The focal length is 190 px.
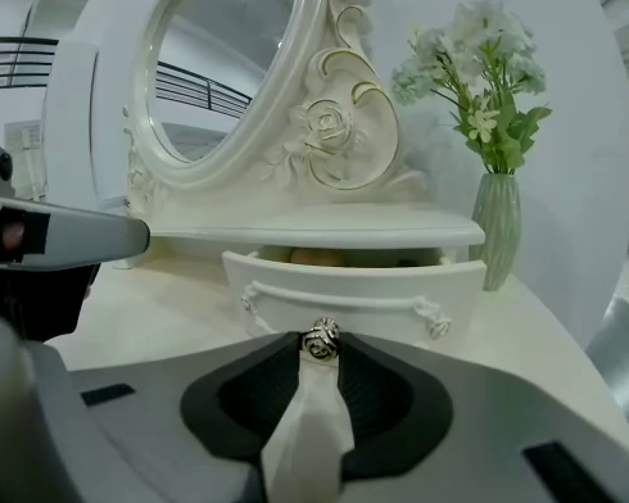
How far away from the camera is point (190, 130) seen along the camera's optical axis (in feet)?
10.425

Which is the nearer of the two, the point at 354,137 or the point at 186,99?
the point at 354,137

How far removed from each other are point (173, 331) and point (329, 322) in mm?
168

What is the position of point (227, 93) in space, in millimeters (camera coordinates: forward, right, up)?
(3258, -1941, 3452)

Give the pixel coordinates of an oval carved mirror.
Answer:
(220,44)

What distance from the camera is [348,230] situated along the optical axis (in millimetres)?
113

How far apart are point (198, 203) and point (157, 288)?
168 millimetres

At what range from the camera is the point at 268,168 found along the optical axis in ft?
0.851

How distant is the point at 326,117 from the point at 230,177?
17.8 cm

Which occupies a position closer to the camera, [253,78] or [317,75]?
[317,75]

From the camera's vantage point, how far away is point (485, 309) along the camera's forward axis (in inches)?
5.84

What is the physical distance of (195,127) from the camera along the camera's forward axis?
10.659ft

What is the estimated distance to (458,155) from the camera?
0.697 ft

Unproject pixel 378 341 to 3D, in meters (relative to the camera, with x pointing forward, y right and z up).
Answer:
(0.093, 0.032, -0.047)

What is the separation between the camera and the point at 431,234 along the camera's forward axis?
10.0cm

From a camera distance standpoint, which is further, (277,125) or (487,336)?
(277,125)

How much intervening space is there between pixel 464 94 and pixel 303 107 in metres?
0.185

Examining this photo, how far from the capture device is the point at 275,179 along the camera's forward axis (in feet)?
0.857

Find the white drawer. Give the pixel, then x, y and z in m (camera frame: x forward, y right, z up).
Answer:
(353, 288), at (0.103, 0.021, -0.020)
